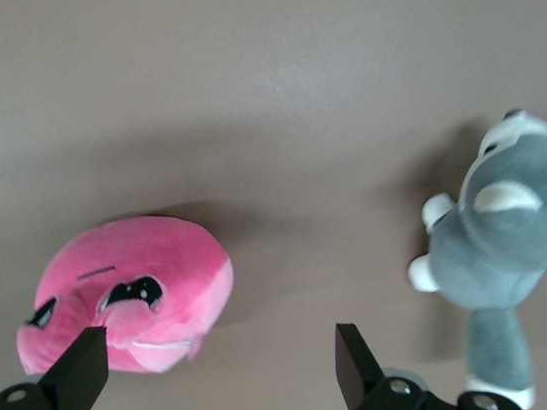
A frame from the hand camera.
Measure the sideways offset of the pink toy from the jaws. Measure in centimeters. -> 6.4 centimetres to the left
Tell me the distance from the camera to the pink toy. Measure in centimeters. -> about 29.2 centimetres
